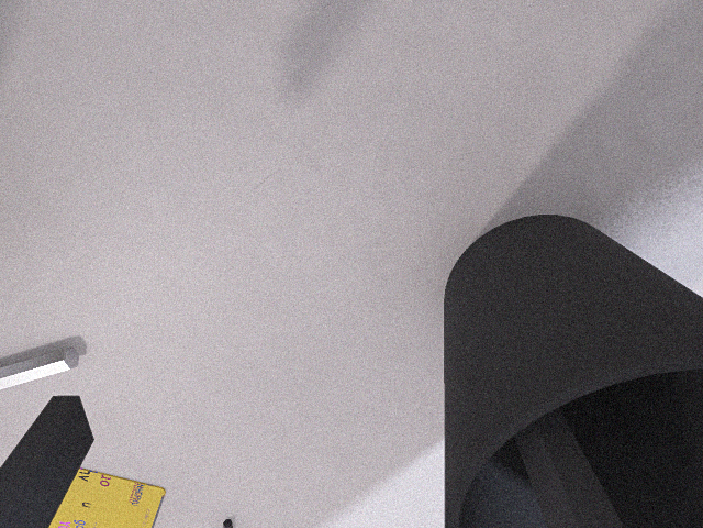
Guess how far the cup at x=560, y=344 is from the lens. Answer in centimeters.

11.1 cm.

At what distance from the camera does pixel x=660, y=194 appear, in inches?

6.9 in.

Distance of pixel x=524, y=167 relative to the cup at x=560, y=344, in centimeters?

7.6 cm.

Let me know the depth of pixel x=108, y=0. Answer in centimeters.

14.5 cm.

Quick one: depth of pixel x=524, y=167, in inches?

6.7 in.

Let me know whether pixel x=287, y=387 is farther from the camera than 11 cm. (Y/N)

Y.

